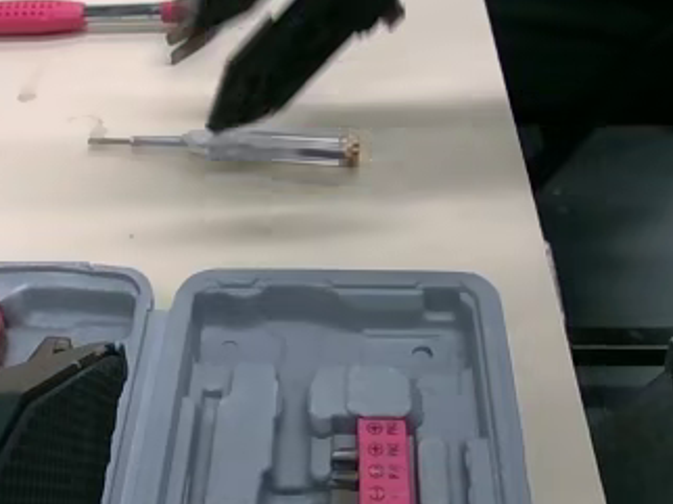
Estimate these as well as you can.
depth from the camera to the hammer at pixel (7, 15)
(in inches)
approximately 17.7 in

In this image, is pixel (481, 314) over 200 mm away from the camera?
yep

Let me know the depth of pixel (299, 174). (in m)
approximately 0.363 m

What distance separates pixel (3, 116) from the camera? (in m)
approximately 0.404 m

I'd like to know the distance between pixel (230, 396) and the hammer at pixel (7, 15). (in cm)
approximately 28.7 cm

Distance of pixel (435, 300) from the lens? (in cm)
approximately 29.8 cm

